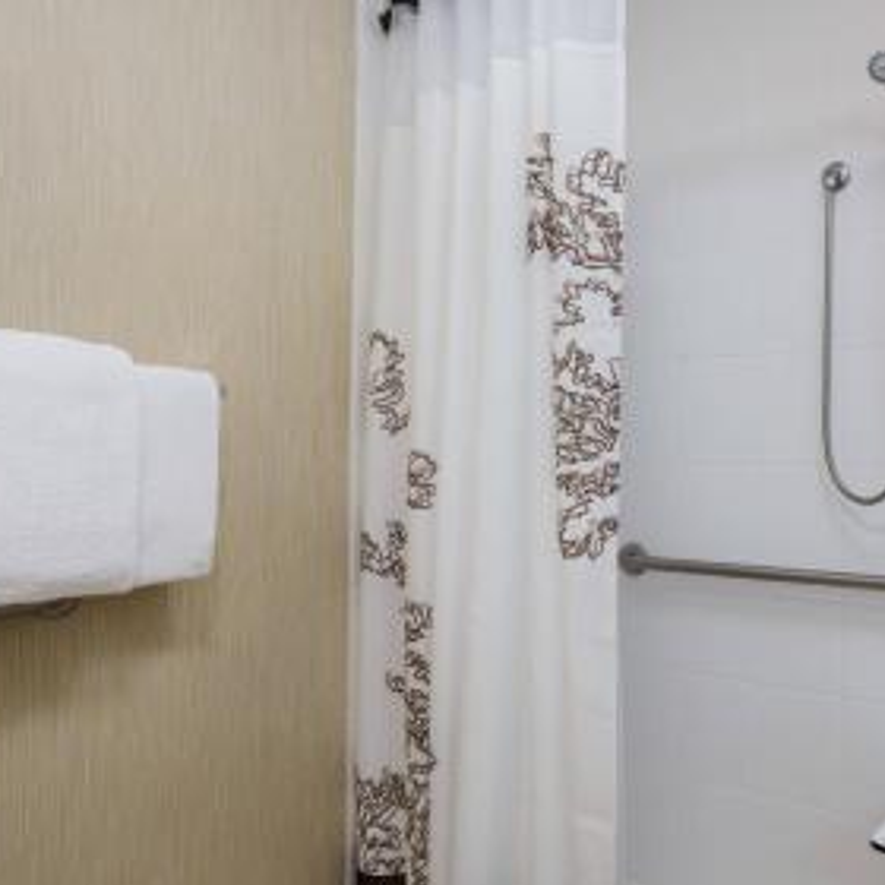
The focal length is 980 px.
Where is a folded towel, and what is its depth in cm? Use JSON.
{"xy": [26, 469], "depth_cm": 138.9}
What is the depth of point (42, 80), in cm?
154.9
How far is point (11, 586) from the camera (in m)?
1.38
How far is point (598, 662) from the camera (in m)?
1.63
